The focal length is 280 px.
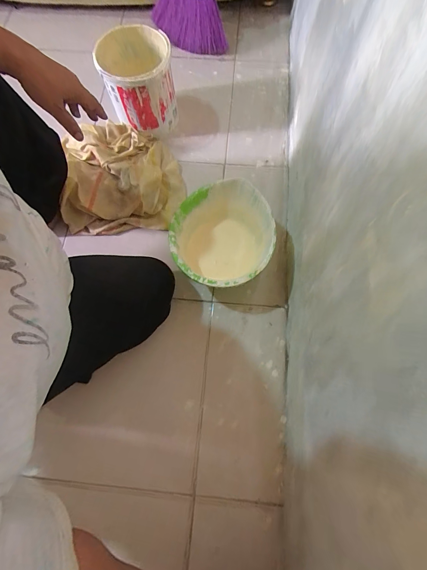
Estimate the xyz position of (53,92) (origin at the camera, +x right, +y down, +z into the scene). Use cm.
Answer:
(-23.0, -27.6, 39.8)

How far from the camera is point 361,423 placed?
0.991 ft

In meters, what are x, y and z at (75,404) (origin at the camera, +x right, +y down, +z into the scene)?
(-0.317, 0.275, 0.639)

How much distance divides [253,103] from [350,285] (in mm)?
861

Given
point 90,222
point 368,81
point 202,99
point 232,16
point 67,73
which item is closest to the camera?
point 368,81

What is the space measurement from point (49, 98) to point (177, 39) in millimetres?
879

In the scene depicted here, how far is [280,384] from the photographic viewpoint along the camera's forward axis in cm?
62.6

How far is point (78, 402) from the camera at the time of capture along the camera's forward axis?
643 millimetres

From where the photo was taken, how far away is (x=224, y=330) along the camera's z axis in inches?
25.87

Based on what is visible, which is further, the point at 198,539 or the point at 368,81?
the point at 198,539

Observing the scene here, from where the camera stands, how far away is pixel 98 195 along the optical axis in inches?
29.80

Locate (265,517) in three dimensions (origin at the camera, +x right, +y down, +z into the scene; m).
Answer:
(0.104, 0.465, 0.554)

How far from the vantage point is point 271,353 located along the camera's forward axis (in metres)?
0.639

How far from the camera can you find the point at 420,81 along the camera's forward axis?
0.255 metres

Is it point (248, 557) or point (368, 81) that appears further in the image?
point (248, 557)

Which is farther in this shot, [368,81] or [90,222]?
[90,222]

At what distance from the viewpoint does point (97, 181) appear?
0.763 m

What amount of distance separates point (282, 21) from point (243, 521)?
1538 mm

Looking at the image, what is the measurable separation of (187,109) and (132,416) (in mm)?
946

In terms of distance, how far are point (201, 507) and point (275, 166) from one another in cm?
85.1

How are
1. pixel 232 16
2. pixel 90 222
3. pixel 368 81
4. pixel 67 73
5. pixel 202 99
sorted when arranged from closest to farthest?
pixel 368 81
pixel 67 73
pixel 90 222
pixel 202 99
pixel 232 16

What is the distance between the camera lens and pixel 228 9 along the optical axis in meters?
1.025

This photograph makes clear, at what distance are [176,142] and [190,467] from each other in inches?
34.03
